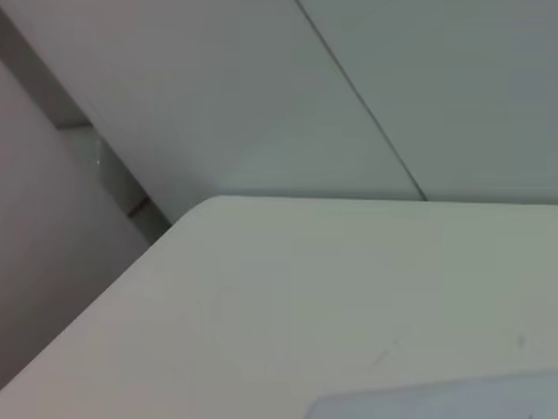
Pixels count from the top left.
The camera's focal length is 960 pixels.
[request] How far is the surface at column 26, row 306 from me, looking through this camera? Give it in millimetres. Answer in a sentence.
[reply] The surface at column 26, row 306 lies at roughly 945 mm from the camera.
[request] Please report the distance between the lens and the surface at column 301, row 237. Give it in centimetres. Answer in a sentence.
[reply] The distance between the lens and the surface at column 301, row 237 is 65.9 cm.
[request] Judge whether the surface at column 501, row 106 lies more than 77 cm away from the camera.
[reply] no
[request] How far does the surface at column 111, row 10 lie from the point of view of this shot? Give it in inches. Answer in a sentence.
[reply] The camera is separated from the surface at column 111, row 10 by 28.3 in.
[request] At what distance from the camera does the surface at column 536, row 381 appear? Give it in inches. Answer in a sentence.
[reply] The camera sees the surface at column 536, row 381 at a depth of 15.8 in.
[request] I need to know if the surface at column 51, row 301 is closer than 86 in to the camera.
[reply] yes
